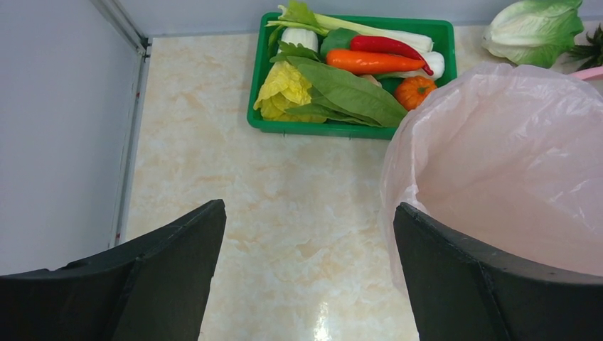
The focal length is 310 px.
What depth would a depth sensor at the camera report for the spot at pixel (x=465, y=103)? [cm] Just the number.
30.3

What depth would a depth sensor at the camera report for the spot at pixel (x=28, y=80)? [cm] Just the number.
42.7

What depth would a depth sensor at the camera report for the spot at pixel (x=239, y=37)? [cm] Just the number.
66.0

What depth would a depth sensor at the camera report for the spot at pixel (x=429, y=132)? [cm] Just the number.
30.7

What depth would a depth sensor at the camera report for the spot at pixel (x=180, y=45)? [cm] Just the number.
65.7

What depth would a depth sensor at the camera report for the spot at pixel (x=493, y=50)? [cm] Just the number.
59.1

